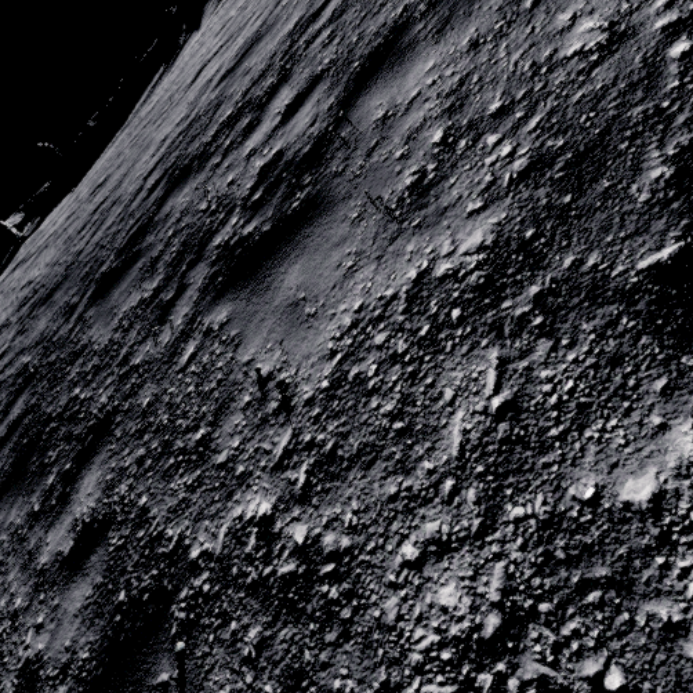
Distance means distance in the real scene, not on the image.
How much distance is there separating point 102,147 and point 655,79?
56.5 meters

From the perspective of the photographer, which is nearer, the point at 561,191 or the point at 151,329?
the point at 561,191

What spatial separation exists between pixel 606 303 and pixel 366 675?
1.37 meters

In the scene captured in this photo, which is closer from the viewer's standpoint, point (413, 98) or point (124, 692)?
point (124, 692)

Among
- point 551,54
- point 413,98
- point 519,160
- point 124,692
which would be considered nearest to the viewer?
point 519,160

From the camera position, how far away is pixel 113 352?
193 inches

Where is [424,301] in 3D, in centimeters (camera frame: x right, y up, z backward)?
(34, 20, -188)

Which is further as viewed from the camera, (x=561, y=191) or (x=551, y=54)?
(x=551, y=54)

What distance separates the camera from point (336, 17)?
4.59 meters

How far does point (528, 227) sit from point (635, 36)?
906 mm

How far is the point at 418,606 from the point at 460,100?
236cm

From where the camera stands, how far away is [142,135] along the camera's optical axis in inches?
494

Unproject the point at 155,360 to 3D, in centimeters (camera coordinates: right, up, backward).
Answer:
(-162, -11, -392)

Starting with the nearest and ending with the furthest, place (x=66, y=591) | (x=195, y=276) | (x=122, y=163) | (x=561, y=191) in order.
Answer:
(x=561, y=191)
(x=66, y=591)
(x=195, y=276)
(x=122, y=163)

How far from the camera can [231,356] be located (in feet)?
9.71

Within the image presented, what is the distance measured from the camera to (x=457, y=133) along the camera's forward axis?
2.20 m

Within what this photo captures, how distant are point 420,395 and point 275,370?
1.06 m

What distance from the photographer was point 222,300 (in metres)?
3.45

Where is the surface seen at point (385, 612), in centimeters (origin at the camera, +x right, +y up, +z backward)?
(13, -84, -148)

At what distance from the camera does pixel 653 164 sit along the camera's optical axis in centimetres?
136

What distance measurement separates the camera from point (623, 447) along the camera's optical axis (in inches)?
44.9

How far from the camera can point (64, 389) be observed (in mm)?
5652

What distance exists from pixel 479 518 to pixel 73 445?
14.5 feet
